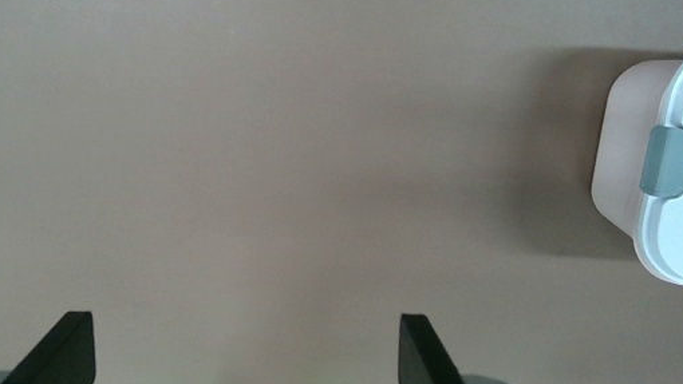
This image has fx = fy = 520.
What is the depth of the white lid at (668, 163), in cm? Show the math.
Physical size ≈ 19.1 cm
Edges: (668, 84), (668, 280)
Size in the image = 280 − 84 = 196 px
Distance from the camera = focal length × physical size ÷ size in the image = 520 × 19.1 ÷ 196 = 50.7 cm
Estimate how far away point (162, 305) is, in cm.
70.0
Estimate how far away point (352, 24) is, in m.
0.610
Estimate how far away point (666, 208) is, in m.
0.478
